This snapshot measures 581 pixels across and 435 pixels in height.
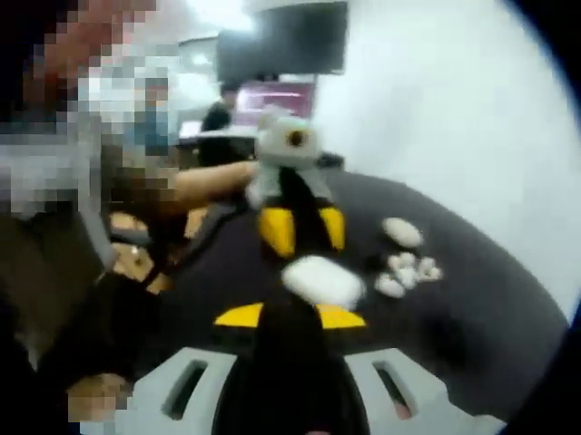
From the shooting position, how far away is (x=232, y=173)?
305mm

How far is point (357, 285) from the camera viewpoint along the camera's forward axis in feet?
0.456

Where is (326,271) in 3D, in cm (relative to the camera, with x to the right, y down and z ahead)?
(2.8, 4.3, 14.9)

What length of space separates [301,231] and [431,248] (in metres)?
0.206

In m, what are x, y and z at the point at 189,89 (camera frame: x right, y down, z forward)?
(-1.305, -1.642, 1.786)

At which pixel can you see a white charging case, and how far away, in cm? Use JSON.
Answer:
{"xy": [322, 279], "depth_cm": 14.1}

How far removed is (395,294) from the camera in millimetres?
143

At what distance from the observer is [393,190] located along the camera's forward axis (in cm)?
57.3

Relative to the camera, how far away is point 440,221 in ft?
1.195

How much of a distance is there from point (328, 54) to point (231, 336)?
2.534ft

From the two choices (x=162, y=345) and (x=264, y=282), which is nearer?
(x=162, y=345)

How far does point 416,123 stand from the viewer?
0.618m

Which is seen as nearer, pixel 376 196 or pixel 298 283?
pixel 298 283

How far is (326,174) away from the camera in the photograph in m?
0.626

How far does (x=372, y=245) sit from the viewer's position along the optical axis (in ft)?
0.767

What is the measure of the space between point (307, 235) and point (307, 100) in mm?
641

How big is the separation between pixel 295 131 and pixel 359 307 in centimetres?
19.7

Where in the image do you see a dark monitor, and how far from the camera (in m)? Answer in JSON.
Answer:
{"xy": [281, 54], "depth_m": 0.564}

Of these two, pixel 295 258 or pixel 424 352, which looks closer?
pixel 424 352
